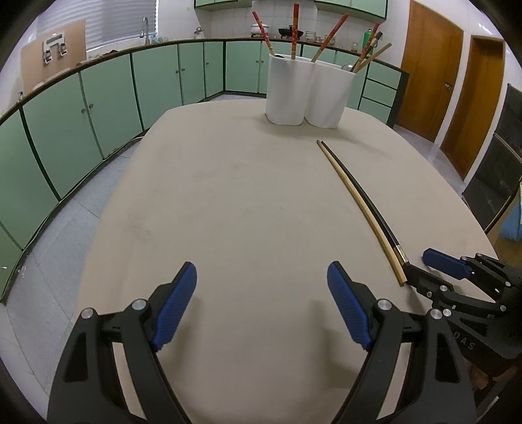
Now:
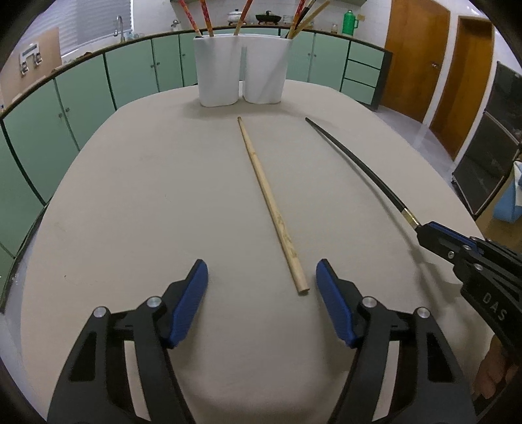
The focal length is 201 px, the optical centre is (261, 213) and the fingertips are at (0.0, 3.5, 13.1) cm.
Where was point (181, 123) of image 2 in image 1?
[262, 138]
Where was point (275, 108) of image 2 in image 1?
[336, 133]
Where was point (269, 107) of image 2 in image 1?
[331, 132]
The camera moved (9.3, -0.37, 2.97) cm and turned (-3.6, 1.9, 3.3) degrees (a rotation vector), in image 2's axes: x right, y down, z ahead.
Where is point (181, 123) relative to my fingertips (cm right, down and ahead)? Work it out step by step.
In image 1: (262, 138)
Lens distortion: too large to triangulate
Depth by eye ≈ 23.9 cm
Right of the camera ≈ -10.9 cm
Down from the camera ≈ -12.3 cm
From the fingertips = (right, down, depth) − fingertips = (-10.9, -12.3, 23.9) − (0.0, 3.5, 13.1) = (-10.9, -15.8, 10.8) cm
Is that point where the fingertips would close? no
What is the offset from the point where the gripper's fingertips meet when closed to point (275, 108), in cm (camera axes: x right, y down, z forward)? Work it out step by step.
In image 1: (336, 133)
Lens distortion: too large to triangulate
Depth by eye ≈ 27.9 cm
Right of the camera ≈ 2.1 cm
Down from the camera ≈ -16.3 cm
From the fingertips = (right, down, depth) − fingertips = (2.1, -16.3, 27.9) − (0.0, 3.5, 13.1) = (2.1, -19.8, 14.8) cm
Is that point where the fingertips would close? no
